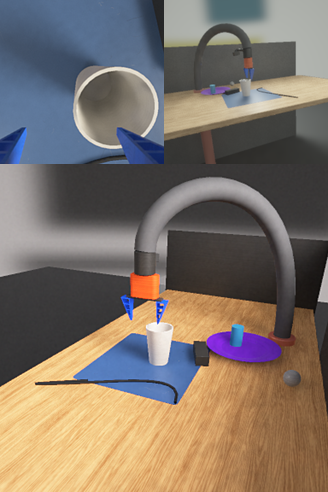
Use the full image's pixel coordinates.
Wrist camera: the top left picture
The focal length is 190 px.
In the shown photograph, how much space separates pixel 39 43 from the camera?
26.0 centimetres

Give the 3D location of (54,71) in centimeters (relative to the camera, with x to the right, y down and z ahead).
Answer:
(-3.9, -1.4, 27.0)

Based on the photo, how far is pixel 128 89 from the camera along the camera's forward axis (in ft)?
0.744

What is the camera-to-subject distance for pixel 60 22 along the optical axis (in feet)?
0.845

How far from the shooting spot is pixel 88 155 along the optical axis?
0.301 meters

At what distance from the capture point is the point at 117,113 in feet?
0.768

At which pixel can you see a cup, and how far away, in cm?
(113,104), 25.3 cm

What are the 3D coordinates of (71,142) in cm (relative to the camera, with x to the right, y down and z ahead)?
(-1.7, 9.2, 29.4)

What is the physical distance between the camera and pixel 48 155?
0.294 m

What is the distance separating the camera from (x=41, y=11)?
0.252 m

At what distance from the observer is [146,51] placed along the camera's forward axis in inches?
11.01
